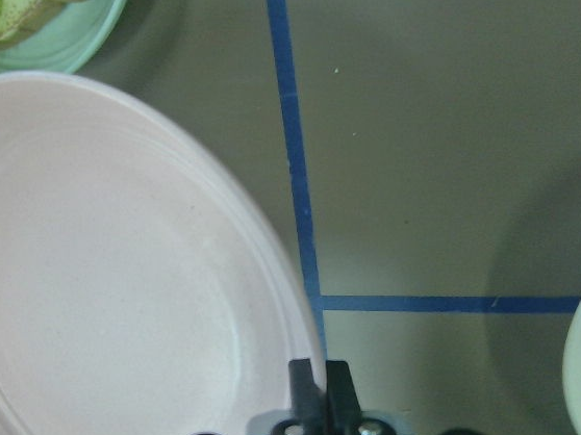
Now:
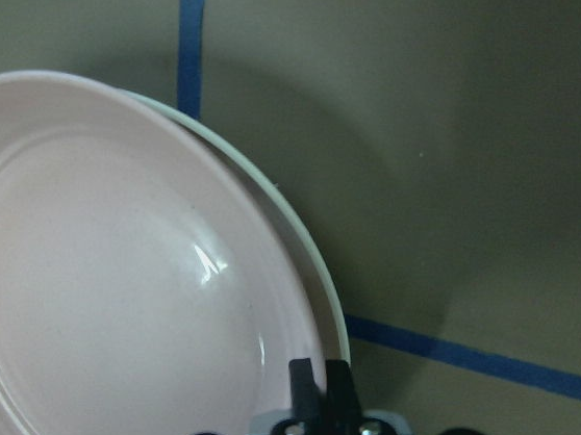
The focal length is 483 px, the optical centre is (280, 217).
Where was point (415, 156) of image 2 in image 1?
out of view
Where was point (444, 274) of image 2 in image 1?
out of view
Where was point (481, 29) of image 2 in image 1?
out of view
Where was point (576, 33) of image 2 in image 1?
out of view
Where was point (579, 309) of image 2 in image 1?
out of view
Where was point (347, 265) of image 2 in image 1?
out of view
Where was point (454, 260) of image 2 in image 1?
out of view
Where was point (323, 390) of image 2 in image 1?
on the gripper
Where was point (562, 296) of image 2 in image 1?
out of view
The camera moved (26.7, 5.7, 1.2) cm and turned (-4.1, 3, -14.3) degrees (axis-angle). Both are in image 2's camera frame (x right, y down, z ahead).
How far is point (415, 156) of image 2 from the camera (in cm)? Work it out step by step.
In image 1: out of view, so can't triangulate
Depth ≈ 16.9 cm
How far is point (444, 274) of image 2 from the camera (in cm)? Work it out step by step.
In image 1: out of view, so can't triangulate
Depth ≈ 17.9 cm
